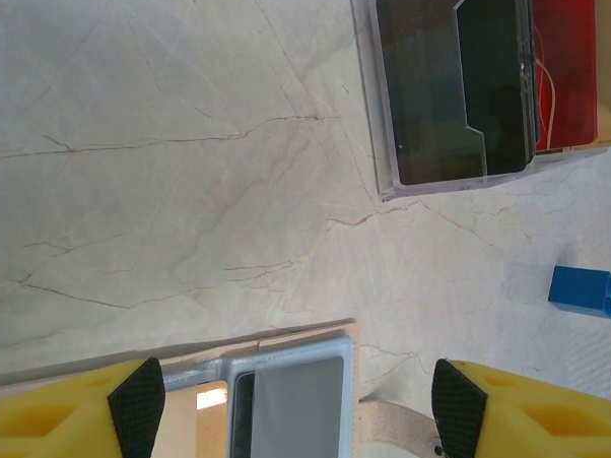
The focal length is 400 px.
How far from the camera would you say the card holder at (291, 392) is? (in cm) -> 16.2
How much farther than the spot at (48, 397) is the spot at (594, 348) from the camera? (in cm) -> 35.4
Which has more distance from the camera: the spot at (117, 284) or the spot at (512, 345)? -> spot at (512, 345)
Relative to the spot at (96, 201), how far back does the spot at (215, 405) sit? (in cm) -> 2.0
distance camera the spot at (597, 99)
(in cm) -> 18.8
